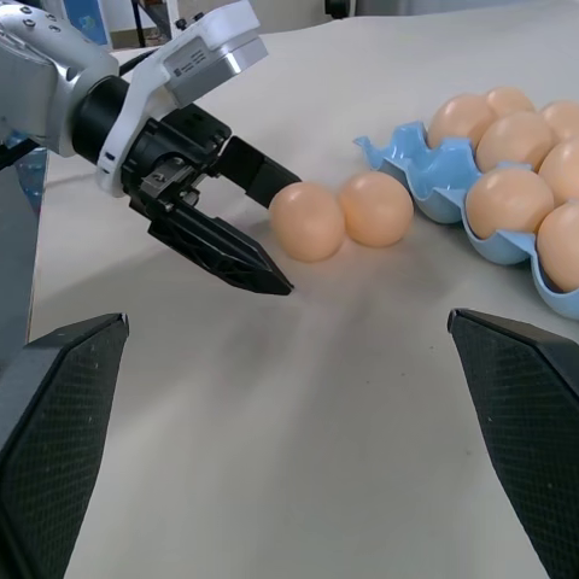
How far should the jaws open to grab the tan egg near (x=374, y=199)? 3.8 cm
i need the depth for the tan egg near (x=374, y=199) 26.8 cm
